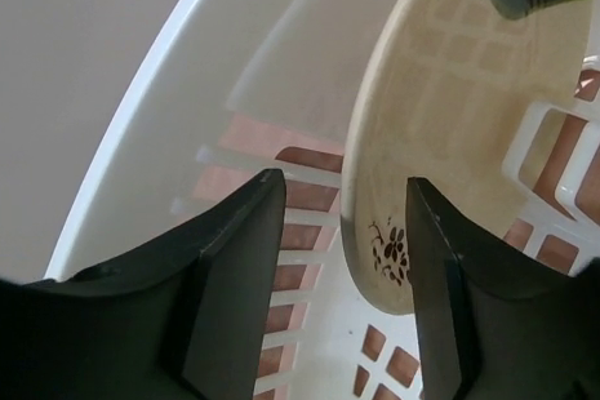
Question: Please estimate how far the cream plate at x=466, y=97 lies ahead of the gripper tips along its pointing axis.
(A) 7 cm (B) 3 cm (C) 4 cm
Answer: C

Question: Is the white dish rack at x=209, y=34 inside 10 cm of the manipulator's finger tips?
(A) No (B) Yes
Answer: B

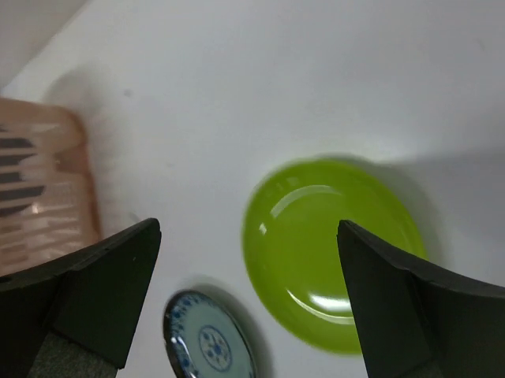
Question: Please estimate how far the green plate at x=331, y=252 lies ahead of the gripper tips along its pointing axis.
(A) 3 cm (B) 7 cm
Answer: A

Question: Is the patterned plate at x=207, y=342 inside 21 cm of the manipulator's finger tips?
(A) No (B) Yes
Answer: A

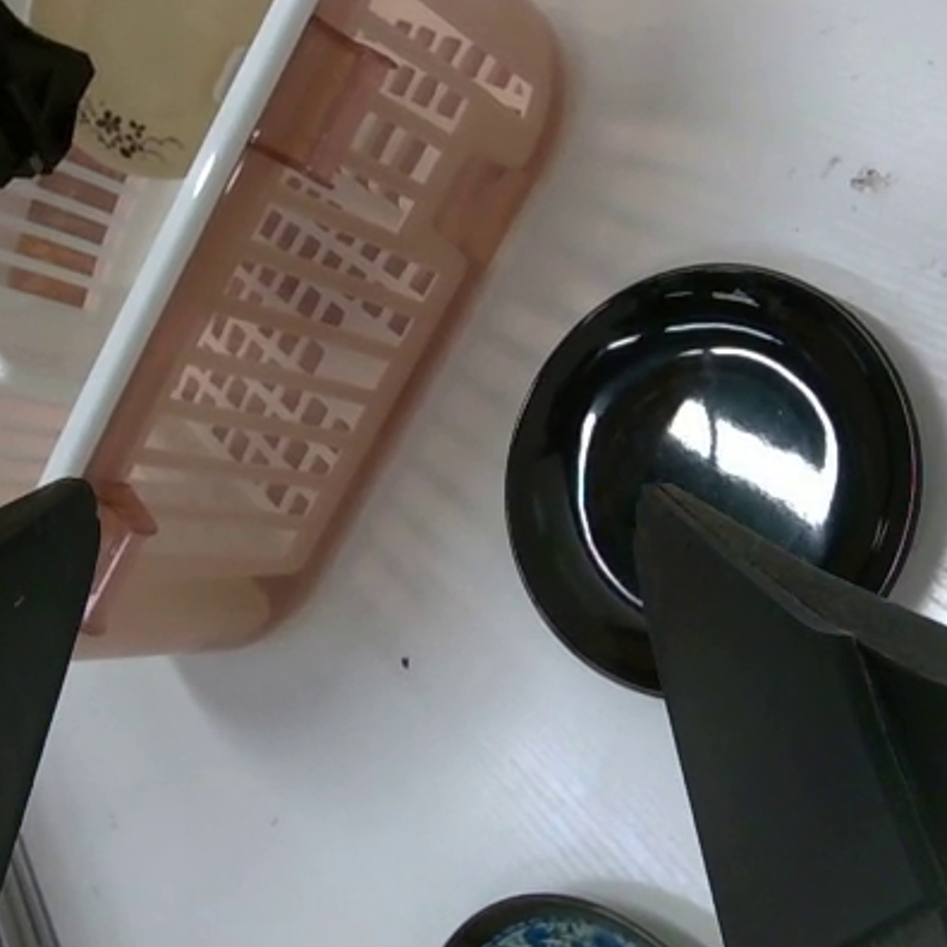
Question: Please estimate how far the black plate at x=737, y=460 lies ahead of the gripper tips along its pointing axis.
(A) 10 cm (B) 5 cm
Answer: A

